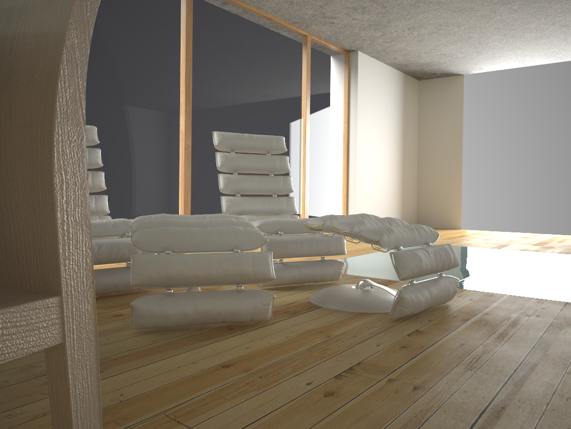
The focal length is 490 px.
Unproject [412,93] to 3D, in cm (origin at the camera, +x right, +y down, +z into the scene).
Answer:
(208, -173, 807)

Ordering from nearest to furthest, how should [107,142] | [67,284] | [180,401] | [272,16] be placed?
[67,284]
[180,401]
[107,142]
[272,16]

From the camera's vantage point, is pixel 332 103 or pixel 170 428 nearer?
pixel 170 428

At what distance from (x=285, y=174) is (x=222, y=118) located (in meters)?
1.13

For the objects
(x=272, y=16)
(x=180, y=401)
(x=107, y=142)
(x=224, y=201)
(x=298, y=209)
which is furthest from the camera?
(x=298, y=209)

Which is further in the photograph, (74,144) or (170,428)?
(170,428)

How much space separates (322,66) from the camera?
6.17m

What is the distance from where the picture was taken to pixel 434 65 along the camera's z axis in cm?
726

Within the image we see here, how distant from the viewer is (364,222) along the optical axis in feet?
7.75

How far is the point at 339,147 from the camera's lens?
6.54 metres

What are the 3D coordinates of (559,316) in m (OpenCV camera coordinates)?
(1.25, 0.53, 2.25)

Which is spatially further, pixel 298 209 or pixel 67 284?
pixel 298 209

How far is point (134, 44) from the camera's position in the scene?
3950mm

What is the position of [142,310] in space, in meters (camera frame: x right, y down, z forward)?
(-0.54, 0.42, 1.86)

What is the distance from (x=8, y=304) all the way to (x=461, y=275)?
3287 millimetres

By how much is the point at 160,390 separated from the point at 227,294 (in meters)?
0.66

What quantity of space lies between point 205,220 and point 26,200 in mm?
1742

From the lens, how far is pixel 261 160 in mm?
3489

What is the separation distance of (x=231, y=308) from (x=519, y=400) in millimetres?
1062

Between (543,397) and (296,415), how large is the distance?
68 cm

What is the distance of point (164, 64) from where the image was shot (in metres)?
4.20

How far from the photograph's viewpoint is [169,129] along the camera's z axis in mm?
4249

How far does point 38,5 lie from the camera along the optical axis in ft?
1.76
